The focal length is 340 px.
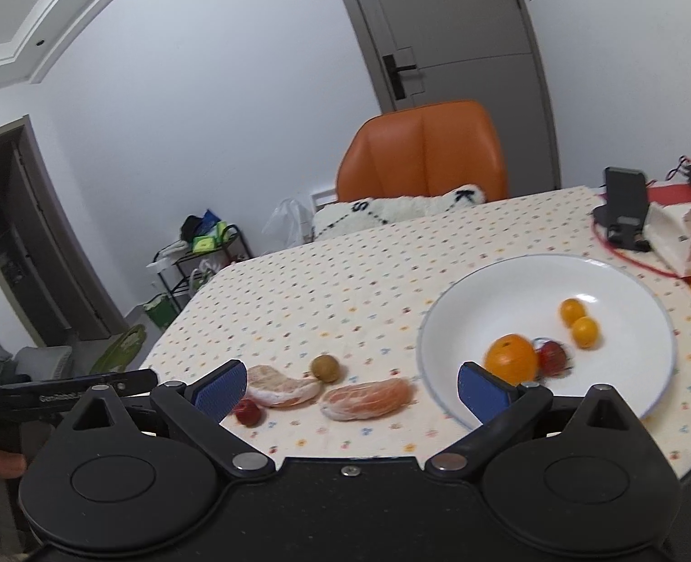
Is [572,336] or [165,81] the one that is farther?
[165,81]

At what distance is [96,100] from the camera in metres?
1.61

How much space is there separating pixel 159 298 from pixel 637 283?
239.3 centimetres

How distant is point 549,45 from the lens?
1068 mm

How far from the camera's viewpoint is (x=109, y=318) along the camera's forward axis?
2338 millimetres

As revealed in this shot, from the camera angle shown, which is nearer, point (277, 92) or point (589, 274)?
point (589, 274)

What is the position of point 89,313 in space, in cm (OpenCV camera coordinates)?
(-222.6, 27.7, 232.1)

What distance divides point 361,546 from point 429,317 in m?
0.24

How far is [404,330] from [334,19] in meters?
1.65

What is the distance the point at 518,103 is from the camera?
1.37 meters

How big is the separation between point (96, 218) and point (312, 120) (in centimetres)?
189.7

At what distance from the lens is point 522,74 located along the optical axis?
50.58 inches

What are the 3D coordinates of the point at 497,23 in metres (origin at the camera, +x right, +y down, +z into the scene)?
(0.730, -1.252, 1.167)

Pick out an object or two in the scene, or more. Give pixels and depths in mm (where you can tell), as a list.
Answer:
- white plate (623, 392)
- small red fruit (552, 356): 206 mm

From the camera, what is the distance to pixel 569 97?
1.10 m

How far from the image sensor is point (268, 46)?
141.3 centimetres

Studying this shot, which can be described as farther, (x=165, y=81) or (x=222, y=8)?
(x=165, y=81)

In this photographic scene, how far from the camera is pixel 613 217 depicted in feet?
1.03
